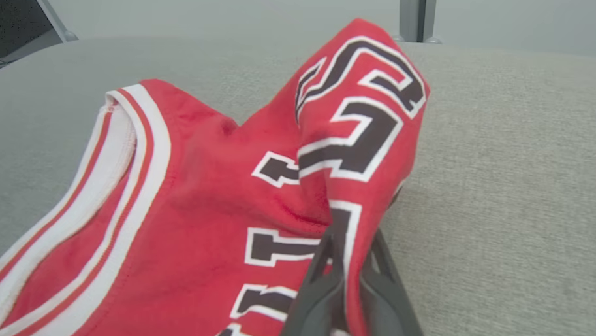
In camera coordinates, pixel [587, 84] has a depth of 23.5 centimetres.
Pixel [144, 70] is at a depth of 38.1 centimetres.
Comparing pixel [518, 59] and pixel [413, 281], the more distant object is pixel [518, 59].
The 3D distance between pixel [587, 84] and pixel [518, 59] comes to 6.8 centimetres.
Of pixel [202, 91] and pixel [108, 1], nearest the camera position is pixel [202, 91].
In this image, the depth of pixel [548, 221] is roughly 14.5 centimetres.
